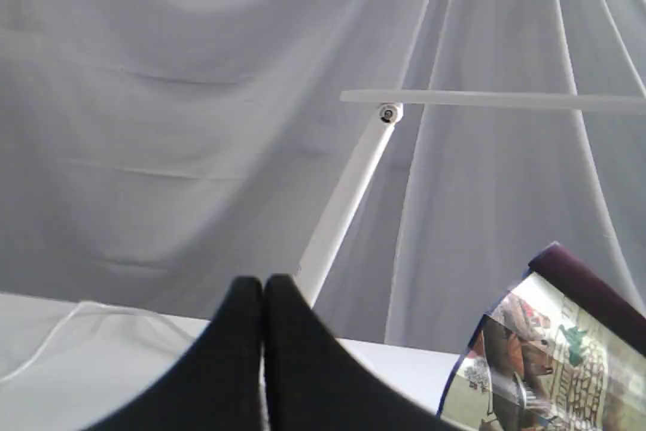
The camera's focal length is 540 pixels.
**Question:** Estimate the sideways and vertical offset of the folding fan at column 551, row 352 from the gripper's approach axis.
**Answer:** The gripper should go 22.1 cm right and 18.9 cm down.

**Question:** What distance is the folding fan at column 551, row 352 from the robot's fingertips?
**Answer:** Estimated at 37.3 cm.

